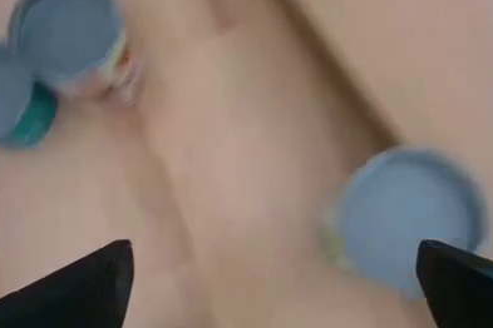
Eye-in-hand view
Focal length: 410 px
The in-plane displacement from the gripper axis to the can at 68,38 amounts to 11.1 centimetres to the left and 5.4 centimetres up.
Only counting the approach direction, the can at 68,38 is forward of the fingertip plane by 15.1 centimetres.
